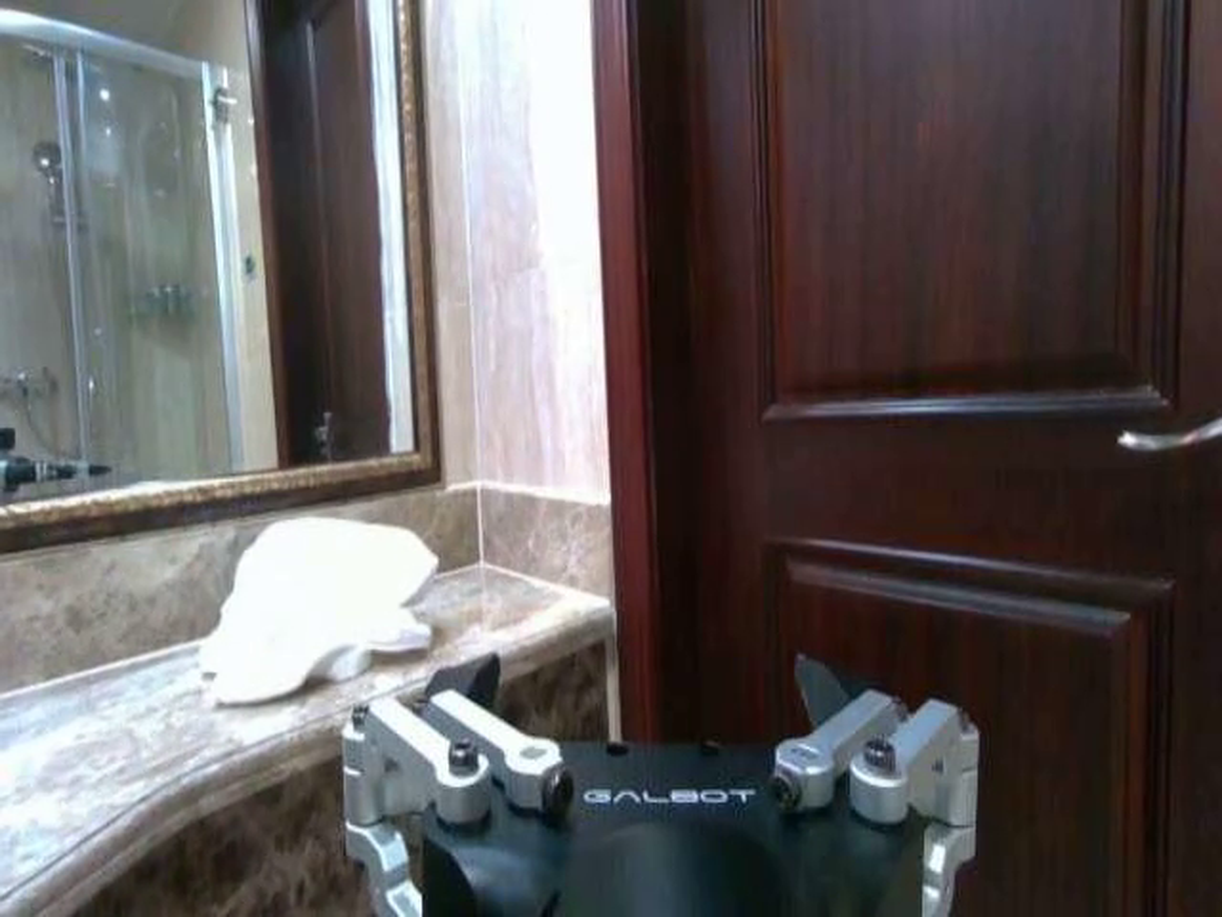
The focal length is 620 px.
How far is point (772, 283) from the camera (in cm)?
84.6
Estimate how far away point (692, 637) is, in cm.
95.7
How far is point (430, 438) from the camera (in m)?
1.114
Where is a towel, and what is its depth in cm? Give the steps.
Pixel: (316, 602)
Opposite edges: (217, 627), (436, 566)
Apparent size = √((436 - 217)² + (627 - 566)²) = 227 px
Physical size ≈ 27.6 cm
Distance = focal length · physical size / apparent size = 620 · 27.6 / 227 = 75.4 cm
